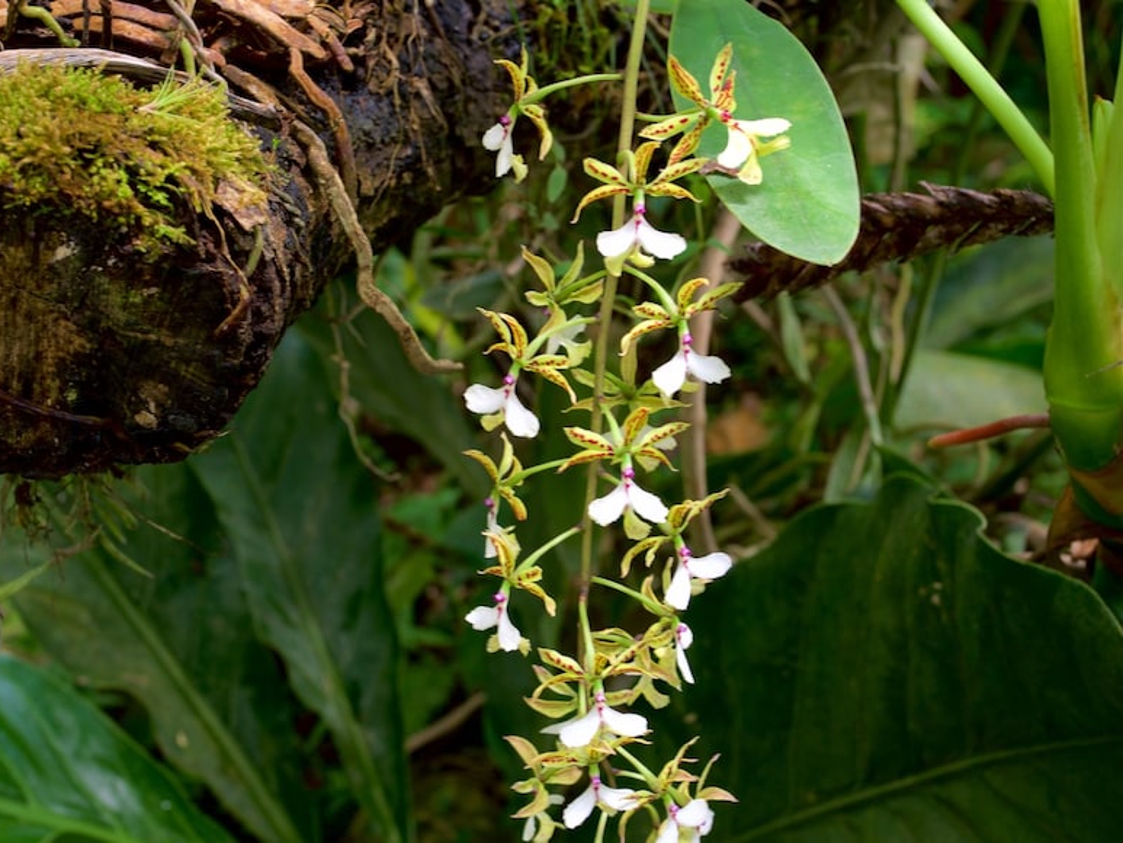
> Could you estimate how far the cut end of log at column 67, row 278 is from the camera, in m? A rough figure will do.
0.47 m
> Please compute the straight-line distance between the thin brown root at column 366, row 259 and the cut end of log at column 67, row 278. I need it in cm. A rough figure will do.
10 cm
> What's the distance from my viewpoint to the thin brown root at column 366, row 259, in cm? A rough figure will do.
53 cm
